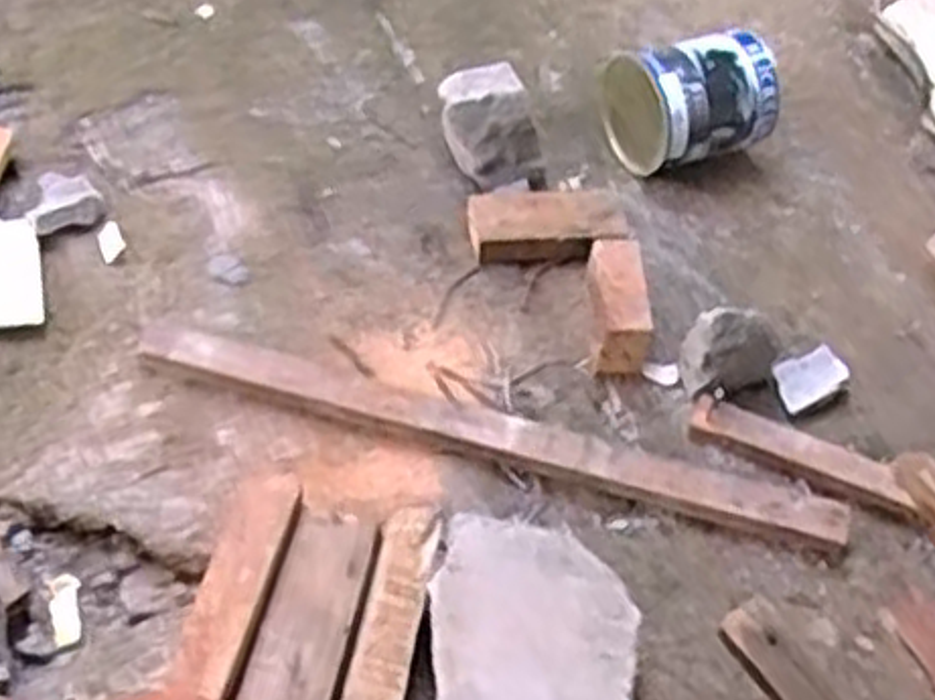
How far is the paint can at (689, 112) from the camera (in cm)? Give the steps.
Edge pixels: (602, 122), (779, 83)
Actual size ≈ 17.0 cm
Size in pixels = √((779 - 602)² + (122 - 83)²) = 181 px
Focal length ≈ 1280 px
Distance = focal length · actual size / size in pixels = 1280 · 17.0 / 181 = 120.2 cm
